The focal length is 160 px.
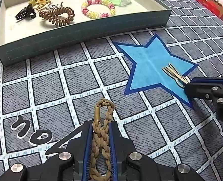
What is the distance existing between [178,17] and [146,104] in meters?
0.250

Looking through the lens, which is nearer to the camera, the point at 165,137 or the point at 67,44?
the point at 165,137

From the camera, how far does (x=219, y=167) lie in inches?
5.17

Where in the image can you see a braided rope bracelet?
[101,140]

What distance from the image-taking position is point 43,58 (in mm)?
184

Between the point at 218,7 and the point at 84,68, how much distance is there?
1.705 meters

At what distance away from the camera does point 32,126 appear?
5.30 inches

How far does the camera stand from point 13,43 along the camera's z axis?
0.486 ft

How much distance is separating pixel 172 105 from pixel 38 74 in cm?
16.0

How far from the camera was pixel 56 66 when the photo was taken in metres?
0.179

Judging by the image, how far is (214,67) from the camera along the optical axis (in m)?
0.224

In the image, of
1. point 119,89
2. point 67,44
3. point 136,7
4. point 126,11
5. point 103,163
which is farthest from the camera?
point 136,7

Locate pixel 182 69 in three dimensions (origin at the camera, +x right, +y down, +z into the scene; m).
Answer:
(0.101, -0.029, 0.206)

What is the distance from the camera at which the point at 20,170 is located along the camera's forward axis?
0.059 meters

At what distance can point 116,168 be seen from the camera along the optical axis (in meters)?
0.071

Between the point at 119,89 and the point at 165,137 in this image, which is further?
the point at 119,89

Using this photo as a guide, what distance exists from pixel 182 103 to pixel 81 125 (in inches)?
4.68

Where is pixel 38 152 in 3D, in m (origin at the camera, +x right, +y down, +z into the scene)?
(-0.065, 0.057, 0.122)
